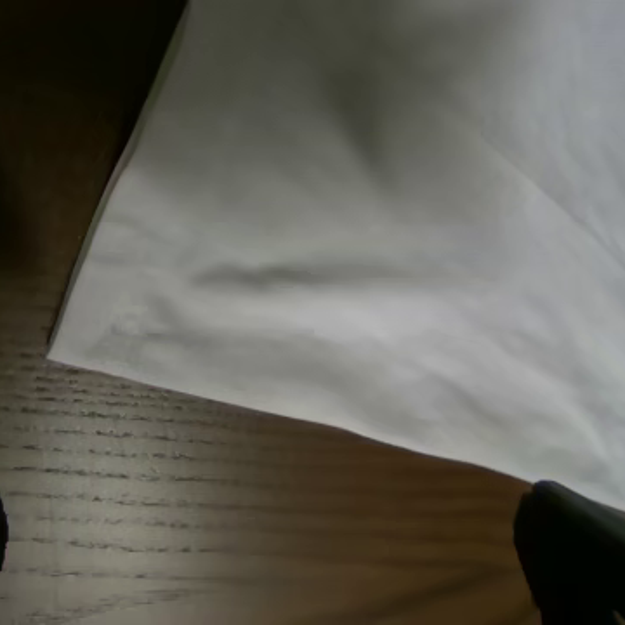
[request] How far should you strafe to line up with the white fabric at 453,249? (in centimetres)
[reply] Just about 5.7 cm right.
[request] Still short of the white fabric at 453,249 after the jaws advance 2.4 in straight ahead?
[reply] yep
